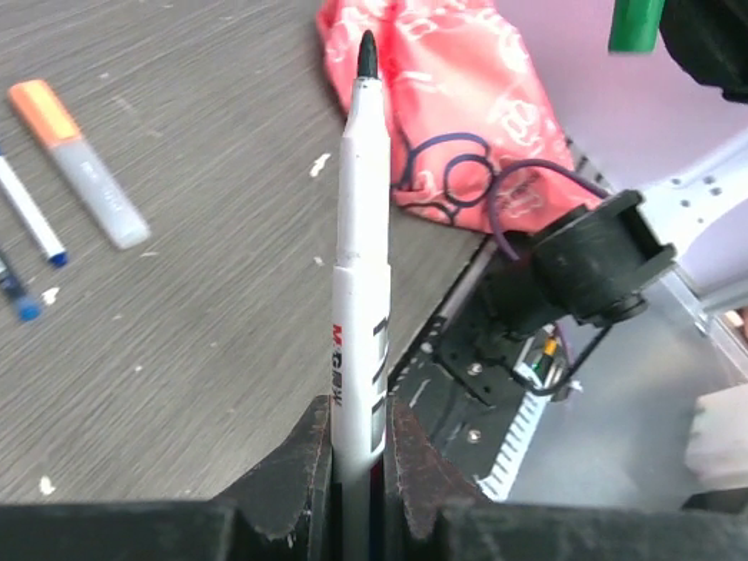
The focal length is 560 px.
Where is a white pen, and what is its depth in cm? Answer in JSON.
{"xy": [363, 268], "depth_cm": 9.1}
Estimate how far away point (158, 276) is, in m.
0.355
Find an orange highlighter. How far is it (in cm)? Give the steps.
Position in the image: (33, 99)
Edge pixels: (21, 83), (138, 242)
Size in the image = √((138 − 21)² + (242 − 83)²) = 197 px
Physical size ≈ 11.6 cm
Distance = focal length × physical size / size in the image = 560 × 11.6 / 197 = 33.0 cm
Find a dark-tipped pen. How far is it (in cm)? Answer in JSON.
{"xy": [369, 70], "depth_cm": 8.8}
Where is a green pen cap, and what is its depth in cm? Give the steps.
Position in the image: (630, 27)
Edge pixels: (611, 26), (658, 26)
Size in the image = 658 − 611 = 47 px
Physical size ≈ 1.1 cm
Distance = focal length × physical size / size in the image = 560 × 1.1 / 47 = 13.1 cm
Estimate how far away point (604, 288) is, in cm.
38.9
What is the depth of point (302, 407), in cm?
37.8
